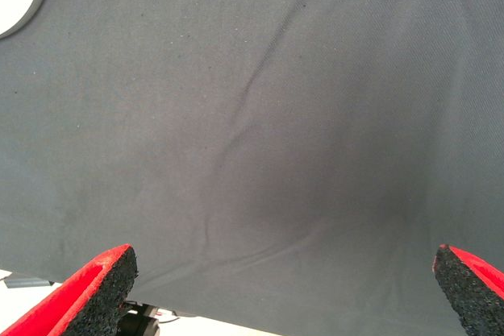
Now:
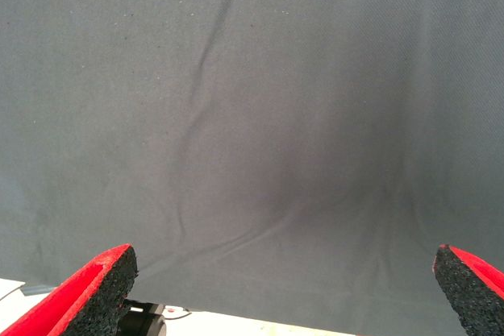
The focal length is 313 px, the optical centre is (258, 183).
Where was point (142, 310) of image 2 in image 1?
[137, 312]
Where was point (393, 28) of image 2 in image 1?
[429, 72]
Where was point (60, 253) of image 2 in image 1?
[83, 253]
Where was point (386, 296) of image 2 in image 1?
[394, 318]
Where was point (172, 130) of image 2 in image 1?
[211, 145]
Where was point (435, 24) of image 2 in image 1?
[468, 72]
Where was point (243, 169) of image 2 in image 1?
[274, 188]
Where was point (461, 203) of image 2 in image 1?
[474, 236]
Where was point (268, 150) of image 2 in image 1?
[300, 172]
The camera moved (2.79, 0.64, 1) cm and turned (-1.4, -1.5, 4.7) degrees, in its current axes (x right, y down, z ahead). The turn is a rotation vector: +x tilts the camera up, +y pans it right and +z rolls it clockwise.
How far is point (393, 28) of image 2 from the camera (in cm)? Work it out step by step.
In image 1: (429, 72)
Lens distortion: small
With the camera's turn undone = (429, 72) rotated by (1.4, 1.5, -4.7) degrees = (431, 47)
Parallax in x = 431 − 393 = 38 px
Pixels from centre = 431 − 258 = 173 px
Depth = (focal length × move right − pixels from centre × move ahead) / parallax = (313 × 2.79 − 173 × 1) / 38 = (873.27 − 173) / 38 = 700.27 / 38 = 18.4 cm
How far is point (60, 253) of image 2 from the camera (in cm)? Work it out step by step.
In image 1: (83, 253)
Lens distortion: small
With the camera's turn undone = (83, 253) rotated by (1.4, 1.5, -4.7) degrees = (100, 258)
Parallax in x = 100 − 60 = 40 px
Pixels from centre = 100 − 258 = -158 px
Depth = (focal length × move right − pixels from centre × move ahead) / parallax = (313 × 2.79 − (-158) × 1) / 40 = (873.27 − (-158)) / 40 = 1031.27 / 40 = 25.8 cm
